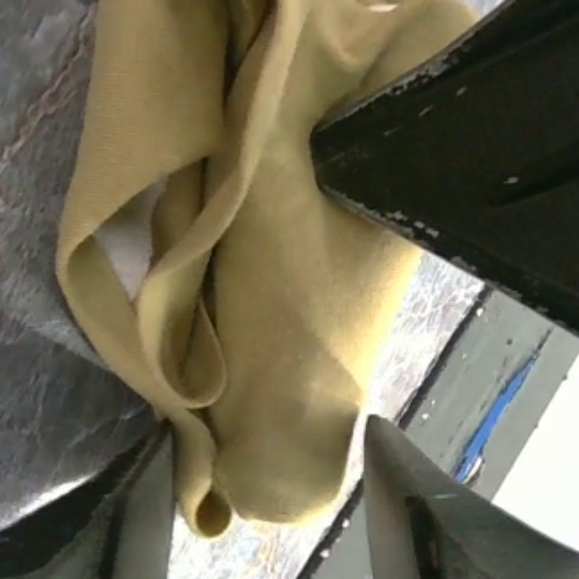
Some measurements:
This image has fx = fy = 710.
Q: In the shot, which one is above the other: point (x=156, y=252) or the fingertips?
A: Point (x=156, y=252).
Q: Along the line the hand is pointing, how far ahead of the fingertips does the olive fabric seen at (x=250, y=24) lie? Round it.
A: 3 cm.
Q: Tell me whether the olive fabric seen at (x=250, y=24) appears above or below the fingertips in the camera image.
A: Above.
